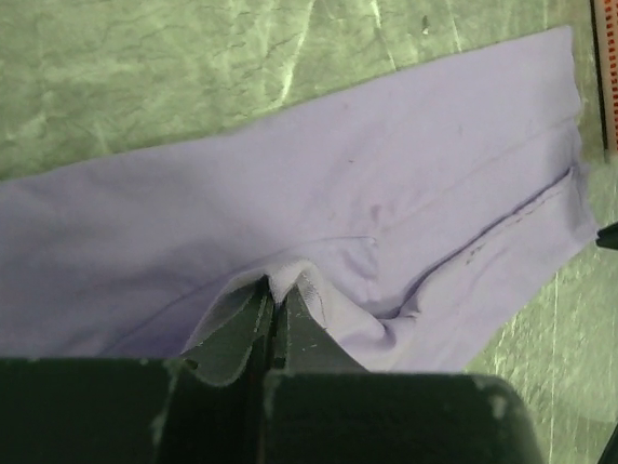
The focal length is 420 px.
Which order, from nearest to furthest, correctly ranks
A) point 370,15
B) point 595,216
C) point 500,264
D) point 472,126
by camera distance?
point 370,15, point 472,126, point 500,264, point 595,216

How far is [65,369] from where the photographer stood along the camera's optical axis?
1.30 inches

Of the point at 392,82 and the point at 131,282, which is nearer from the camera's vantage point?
the point at 131,282

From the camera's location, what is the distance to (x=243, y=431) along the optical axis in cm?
5.4

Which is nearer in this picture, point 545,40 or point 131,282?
point 131,282

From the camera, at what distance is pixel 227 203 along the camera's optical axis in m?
0.23

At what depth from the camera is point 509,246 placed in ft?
1.41

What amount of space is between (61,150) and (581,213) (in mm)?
611

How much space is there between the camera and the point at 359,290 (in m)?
0.29

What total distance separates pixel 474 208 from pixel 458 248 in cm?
4.5

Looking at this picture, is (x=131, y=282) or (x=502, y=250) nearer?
(x=131, y=282)

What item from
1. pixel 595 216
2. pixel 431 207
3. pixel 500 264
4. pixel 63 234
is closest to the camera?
pixel 63 234

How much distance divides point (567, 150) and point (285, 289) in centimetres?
54.2

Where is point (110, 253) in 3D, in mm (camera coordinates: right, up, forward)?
(-91, -10, 191)

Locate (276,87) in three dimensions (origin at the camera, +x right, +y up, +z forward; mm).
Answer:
(-20, 86, 252)

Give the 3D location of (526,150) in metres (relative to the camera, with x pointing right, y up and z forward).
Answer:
(0.236, 0.088, 0.464)

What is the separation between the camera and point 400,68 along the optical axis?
327 mm

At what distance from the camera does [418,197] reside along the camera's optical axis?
336 millimetres

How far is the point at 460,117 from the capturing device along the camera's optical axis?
0.38 metres

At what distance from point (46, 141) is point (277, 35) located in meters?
0.14

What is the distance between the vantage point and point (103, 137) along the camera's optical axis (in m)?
0.19

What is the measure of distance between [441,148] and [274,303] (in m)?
0.28

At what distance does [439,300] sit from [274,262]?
170mm
